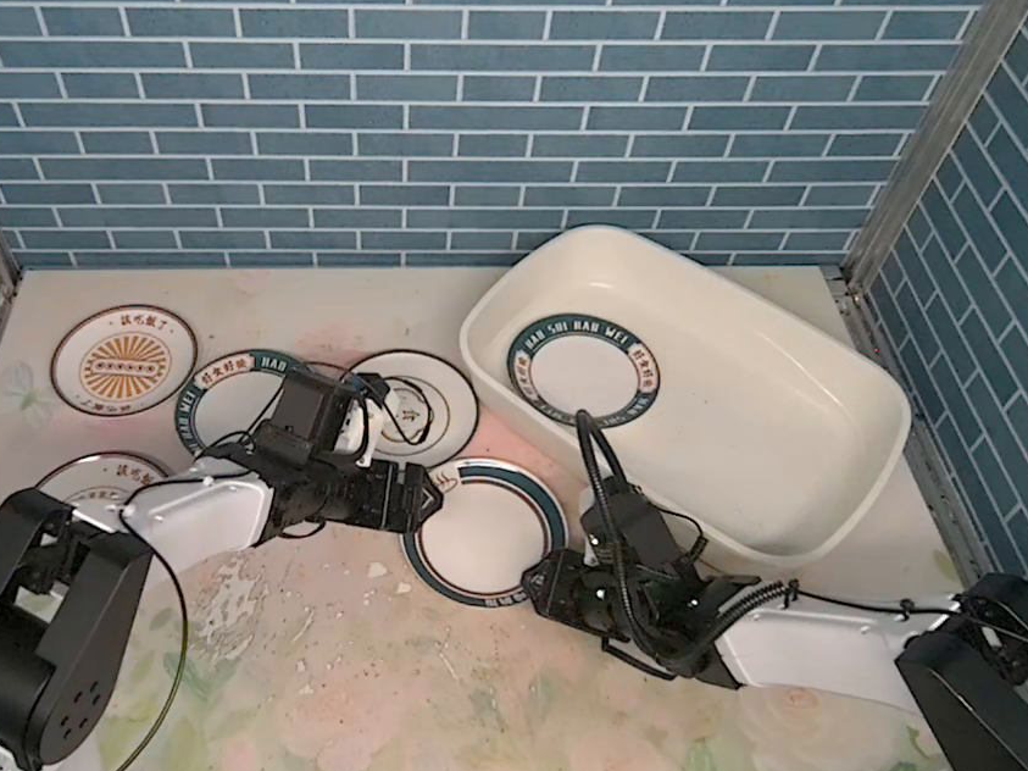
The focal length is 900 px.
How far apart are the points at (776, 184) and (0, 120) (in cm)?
97.7
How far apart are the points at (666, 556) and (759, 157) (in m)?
0.630
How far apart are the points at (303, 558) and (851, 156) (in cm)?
83.9
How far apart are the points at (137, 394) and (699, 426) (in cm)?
67.9
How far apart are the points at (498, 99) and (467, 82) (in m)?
0.042
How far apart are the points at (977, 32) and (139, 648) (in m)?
1.114
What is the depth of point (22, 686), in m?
0.478
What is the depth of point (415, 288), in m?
1.226
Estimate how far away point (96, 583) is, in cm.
49.1
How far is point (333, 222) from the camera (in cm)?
121.4
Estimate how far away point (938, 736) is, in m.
0.483
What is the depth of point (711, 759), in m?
0.837
